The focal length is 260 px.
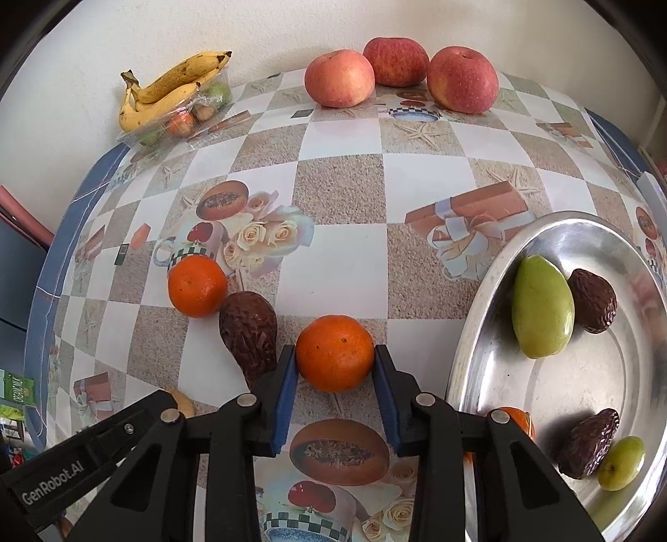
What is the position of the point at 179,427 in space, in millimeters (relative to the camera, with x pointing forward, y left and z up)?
(61, 48, -45)

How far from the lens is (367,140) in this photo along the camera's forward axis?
18.1 cm

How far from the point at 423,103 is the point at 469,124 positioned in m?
0.059

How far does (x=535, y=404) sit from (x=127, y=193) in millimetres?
457

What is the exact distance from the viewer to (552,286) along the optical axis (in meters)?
0.088

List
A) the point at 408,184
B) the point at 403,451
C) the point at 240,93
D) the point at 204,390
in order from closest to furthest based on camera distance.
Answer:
the point at 403,451, the point at 204,390, the point at 408,184, the point at 240,93

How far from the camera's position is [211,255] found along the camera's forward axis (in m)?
0.172

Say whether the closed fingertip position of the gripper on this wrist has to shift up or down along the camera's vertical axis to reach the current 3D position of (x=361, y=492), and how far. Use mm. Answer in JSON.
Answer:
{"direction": "down", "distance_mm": 72}

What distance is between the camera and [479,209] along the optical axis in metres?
0.144

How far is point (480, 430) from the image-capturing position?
0.064m

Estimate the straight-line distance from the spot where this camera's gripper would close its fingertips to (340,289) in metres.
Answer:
0.039

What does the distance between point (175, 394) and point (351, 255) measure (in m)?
0.143

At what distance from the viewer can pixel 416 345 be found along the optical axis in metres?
0.127

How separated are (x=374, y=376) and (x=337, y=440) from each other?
0.137 feet

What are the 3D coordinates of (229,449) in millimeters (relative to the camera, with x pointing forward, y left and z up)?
(56, 29, -45)

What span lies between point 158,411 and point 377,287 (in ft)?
0.454

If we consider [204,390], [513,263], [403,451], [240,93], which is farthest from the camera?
[240,93]

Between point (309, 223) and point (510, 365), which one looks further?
point (309, 223)

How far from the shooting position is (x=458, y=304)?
130 mm

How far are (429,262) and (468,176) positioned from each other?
7.6 centimetres

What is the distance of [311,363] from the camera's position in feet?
0.352

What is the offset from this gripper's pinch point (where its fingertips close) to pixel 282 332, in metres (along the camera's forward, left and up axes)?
(0.014, 0.030, 0.010)

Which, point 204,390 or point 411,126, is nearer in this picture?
point 204,390

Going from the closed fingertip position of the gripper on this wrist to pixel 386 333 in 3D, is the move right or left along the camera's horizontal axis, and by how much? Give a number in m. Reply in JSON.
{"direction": "right", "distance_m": 0.028}

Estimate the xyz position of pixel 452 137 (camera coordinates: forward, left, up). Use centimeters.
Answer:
(17.0, -10.0, 12.4)

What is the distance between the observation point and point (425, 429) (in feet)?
0.224

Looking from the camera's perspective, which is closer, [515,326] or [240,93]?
[515,326]
